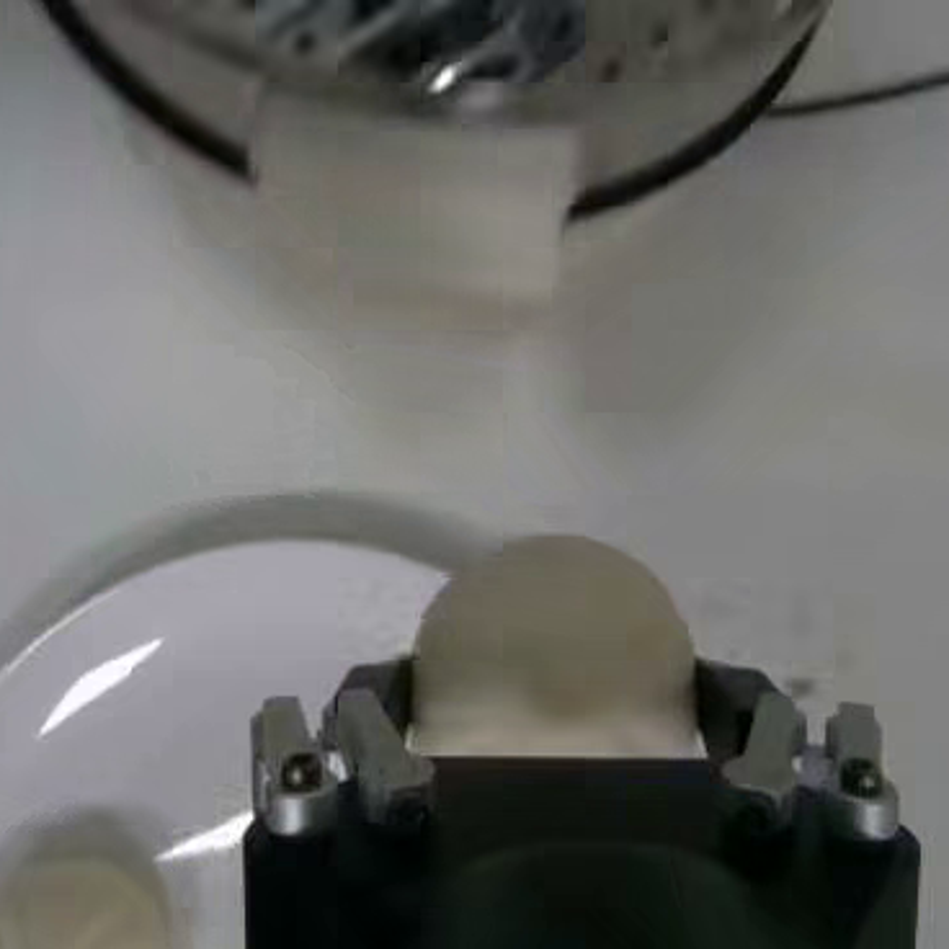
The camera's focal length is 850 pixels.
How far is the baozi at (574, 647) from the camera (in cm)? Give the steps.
Actual size ~ 7.4 cm
Opposite edges: (413, 647), (692, 647)
Size in the image = 692 - 413 = 279 px
Depth = focal length * actual size / size in the image = 850 * 7.4 / 279 = 22.5 cm
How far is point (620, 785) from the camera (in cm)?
15.5
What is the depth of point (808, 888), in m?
0.134
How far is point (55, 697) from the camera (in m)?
0.351
